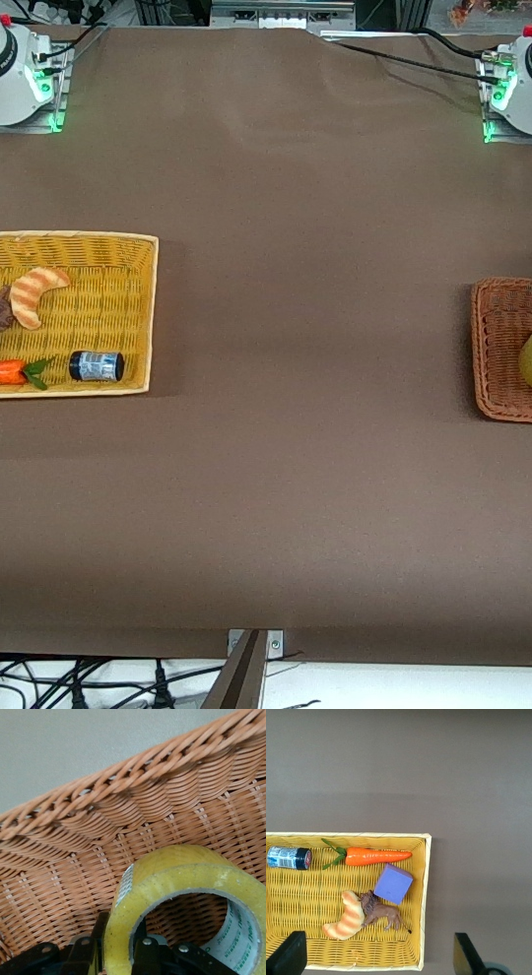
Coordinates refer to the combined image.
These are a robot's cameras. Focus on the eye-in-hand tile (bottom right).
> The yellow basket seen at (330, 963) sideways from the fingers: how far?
13.4 cm to the left
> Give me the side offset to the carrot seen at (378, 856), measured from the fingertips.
3.0 cm to the left
